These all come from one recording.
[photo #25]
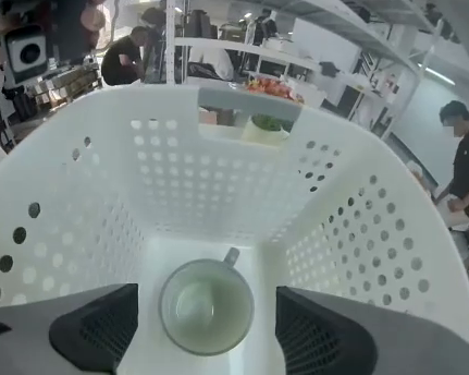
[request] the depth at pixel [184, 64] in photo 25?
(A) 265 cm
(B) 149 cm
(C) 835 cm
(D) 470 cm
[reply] (B) 149 cm
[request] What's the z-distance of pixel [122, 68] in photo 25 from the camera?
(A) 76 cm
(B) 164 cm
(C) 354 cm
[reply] (B) 164 cm
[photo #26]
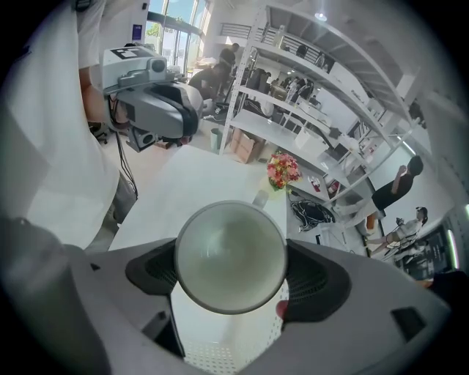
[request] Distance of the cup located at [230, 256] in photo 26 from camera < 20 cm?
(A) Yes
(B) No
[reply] (A) Yes
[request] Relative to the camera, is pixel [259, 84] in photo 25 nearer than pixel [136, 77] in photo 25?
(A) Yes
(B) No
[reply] (A) Yes
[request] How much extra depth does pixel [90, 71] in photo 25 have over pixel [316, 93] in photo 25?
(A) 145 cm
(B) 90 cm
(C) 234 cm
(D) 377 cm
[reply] (B) 90 cm
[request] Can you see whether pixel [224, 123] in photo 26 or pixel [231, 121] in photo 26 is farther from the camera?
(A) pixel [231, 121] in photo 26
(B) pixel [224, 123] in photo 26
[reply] (B) pixel [224, 123] in photo 26
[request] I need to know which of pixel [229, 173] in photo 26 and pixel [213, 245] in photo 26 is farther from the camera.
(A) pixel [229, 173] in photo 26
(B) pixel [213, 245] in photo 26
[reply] (A) pixel [229, 173] in photo 26
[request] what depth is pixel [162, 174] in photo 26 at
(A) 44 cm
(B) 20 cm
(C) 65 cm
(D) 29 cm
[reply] (A) 44 cm
